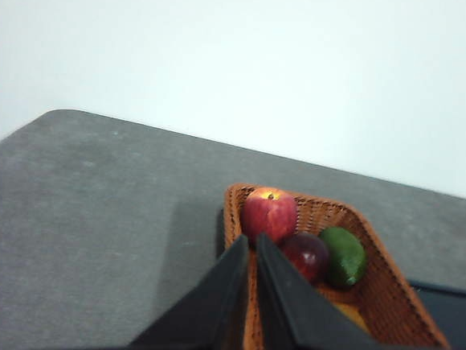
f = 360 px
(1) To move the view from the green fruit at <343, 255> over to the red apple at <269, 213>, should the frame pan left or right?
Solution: Left
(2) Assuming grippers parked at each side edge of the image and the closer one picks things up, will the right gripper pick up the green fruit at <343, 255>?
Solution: Yes
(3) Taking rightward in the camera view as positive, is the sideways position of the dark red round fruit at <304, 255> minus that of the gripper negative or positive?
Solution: Positive
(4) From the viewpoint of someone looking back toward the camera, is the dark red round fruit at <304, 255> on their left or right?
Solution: Left
